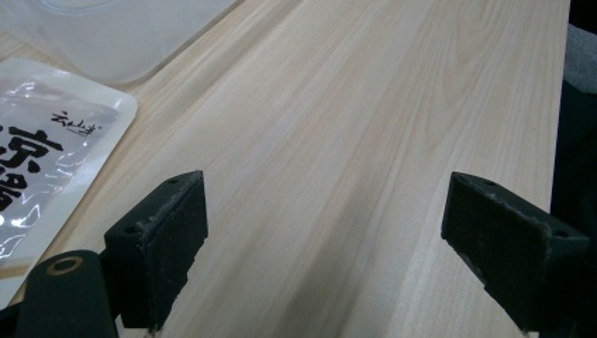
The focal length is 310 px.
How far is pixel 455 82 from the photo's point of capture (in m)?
0.199

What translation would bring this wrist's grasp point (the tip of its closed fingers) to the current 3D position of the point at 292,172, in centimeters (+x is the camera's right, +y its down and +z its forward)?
(-1.3, -0.6, 3.9)

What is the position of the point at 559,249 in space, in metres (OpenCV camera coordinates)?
(0.053, 0.017, 0.062)

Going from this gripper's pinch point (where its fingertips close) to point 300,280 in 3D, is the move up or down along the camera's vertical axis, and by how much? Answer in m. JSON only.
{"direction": "down", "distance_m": 0.040}

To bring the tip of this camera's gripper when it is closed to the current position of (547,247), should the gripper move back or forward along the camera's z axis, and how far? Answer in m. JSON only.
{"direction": "back", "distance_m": 0.051}

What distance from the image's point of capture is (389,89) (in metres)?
0.188

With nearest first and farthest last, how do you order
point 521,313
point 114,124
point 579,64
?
point 521,313 < point 114,124 < point 579,64

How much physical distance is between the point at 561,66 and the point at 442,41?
9.0 centimetres

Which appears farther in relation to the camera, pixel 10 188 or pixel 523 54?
pixel 523 54

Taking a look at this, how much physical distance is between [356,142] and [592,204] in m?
0.193

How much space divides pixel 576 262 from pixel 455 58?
184mm

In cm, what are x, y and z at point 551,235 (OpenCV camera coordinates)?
(5.2, 1.4, 6.2)

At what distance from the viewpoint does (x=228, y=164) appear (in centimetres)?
15.0

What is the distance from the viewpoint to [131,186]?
0.455ft

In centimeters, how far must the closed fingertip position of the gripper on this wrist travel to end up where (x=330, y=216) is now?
3.5

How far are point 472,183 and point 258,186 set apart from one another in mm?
92

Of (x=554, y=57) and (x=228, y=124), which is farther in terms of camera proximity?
(x=554, y=57)

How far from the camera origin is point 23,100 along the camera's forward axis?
0.136 meters

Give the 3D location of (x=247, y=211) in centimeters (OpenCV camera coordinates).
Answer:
(-2.4, 2.0, 14.0)

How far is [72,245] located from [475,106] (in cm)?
22.6

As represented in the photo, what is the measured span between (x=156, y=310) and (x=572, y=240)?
3.46 inches

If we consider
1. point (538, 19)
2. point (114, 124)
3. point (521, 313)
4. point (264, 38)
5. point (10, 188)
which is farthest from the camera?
point (538, 19)

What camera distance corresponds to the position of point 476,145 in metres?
0.176

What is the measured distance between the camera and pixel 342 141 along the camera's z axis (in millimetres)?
165

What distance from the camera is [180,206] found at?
0.256 feet

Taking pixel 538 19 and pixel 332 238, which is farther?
pixel 538 19

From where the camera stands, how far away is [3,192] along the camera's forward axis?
0.118 meters
